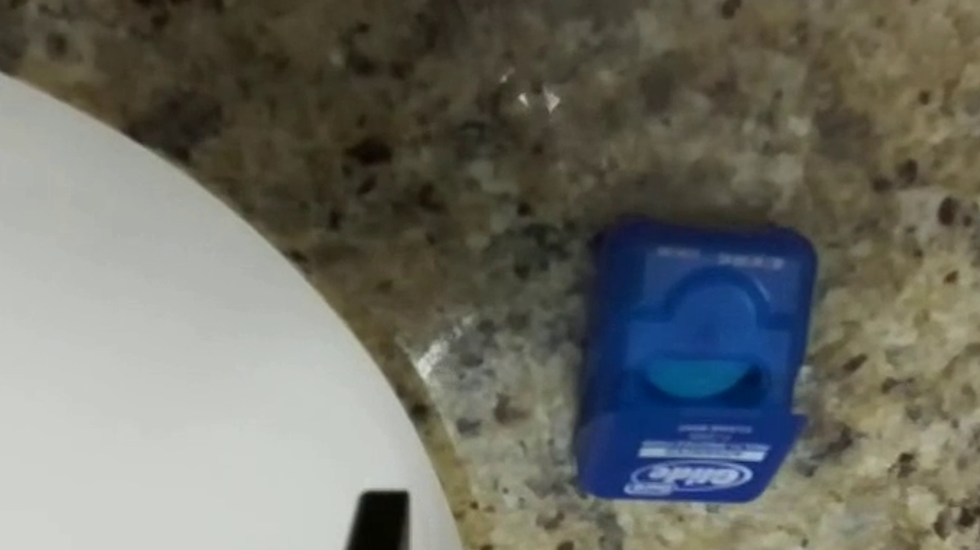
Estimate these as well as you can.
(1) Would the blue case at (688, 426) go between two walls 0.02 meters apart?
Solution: No
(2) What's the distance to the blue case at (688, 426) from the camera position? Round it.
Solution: It's roughly 20 centimeters from the lens.
